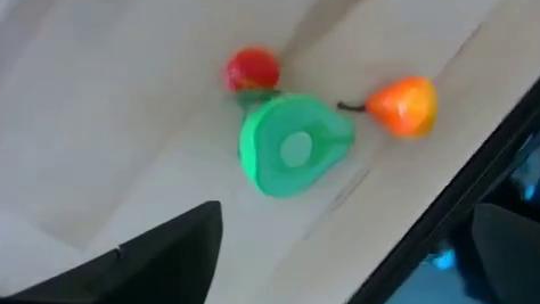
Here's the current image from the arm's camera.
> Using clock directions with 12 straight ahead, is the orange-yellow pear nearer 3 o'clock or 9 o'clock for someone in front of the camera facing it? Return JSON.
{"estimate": "9 o'clock"}
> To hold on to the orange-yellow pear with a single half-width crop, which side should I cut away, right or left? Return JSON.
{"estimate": "left"}
